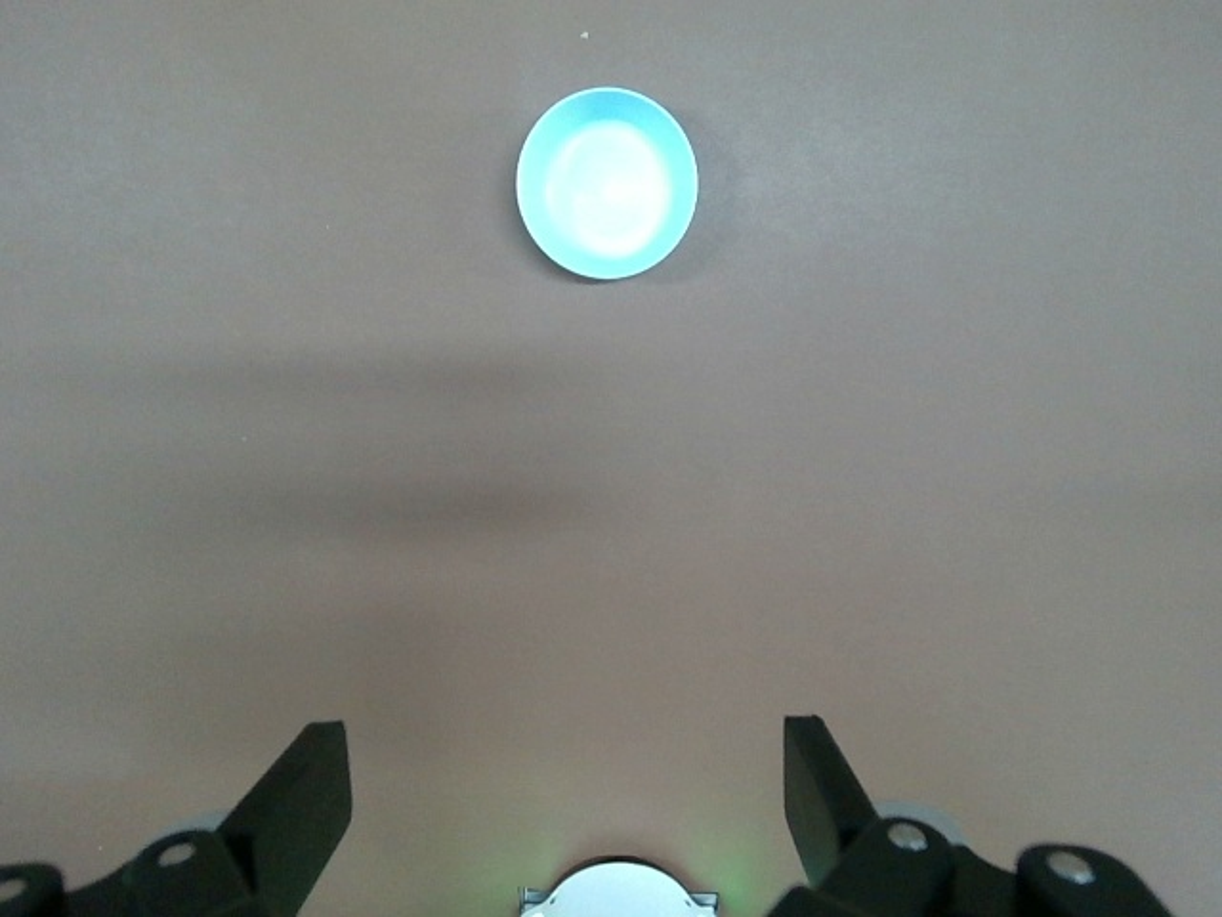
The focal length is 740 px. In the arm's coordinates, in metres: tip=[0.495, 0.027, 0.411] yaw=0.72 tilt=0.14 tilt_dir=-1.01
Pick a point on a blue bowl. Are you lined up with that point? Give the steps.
Blue bowl: pixel (608, 188)
Going straight down, the gripper lands at: (607, 401)
Error right in the picture ~ 0.003 m
Error up in the picture ~ 0.155 m
Picture right, in the arm's axes = (cos(yaw), sin(yaw)) = (cos(0.72), sin(0.72)) = (0.752, 0.659)
Picture up, in the arm's axes = (-sin(yaw), cos(yaw)) = (-0.659, 0.752)
Move = error right * picture right + error up * picture up = 0.003 * (0.752, 0.659) + 0.155 * (-0.659, 0.752) = (-0.100, 0.119) m
Target = tip + move = (0.495, 0.027) + (-0.100, 0.119) = (0.395, 0.146) m
Length of the move = sqrt((-0.100)**2 + 0.119**2) = 0.155 m
Lined up (within 0.02 m)? 0.155 >= 0.02, so no
